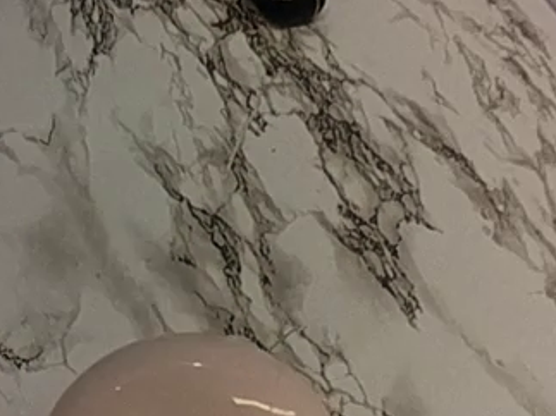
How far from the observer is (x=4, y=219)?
23.1cm

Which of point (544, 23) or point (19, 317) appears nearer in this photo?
point (19, 317)

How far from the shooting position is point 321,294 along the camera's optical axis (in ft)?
0.883

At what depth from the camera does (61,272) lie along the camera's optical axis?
0.231 m

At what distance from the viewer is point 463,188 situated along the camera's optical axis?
33.2 cm

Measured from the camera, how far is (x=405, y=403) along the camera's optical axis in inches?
10.23

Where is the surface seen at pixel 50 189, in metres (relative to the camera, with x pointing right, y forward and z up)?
(-0.098, 0.245, 0.008)

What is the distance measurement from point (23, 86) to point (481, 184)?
25.8 cm

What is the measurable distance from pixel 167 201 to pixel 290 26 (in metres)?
0.142

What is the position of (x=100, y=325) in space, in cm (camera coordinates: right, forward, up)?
(-7.0, 22.7, -4.8)

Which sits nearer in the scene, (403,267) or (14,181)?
(14,181)

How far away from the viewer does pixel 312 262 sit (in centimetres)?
27.6

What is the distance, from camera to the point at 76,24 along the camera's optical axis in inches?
11.40

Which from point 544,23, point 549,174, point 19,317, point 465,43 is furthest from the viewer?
point 544,23

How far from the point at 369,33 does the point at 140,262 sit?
214 millimetres

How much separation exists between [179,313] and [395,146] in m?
0.157

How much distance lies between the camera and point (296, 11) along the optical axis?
1.089 feet

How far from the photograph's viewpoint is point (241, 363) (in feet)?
0.292

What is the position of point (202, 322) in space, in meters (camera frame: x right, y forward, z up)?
(-0.031, 0.244, -0.048)

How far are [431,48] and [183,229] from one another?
22.2 cm

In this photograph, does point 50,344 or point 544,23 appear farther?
point 544,23

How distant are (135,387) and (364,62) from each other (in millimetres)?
299

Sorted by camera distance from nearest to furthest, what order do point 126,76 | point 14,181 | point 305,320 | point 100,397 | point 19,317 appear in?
point 100,397
point 19,317
point 14,181
point 305,320
point 126,76
